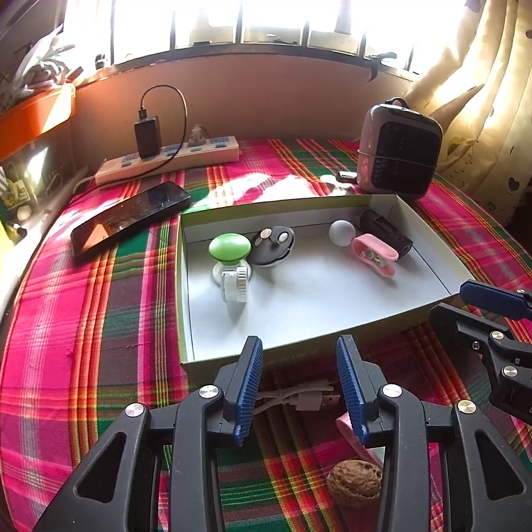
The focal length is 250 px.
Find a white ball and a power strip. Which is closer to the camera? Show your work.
White ball: pixel (340, 233), depth ~ 23.7 cm
Power strip: pixel (217, 151), depth ~ 35.4 cm
Depths: 23.7 < 35.4
Answer: white ball
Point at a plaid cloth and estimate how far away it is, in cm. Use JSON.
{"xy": [91, 346], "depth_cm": 14.7}
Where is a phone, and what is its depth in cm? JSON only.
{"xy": [164, 199], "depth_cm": 26.7}
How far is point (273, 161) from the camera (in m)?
0.392
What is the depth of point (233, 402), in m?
0.073
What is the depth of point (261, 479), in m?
0.112
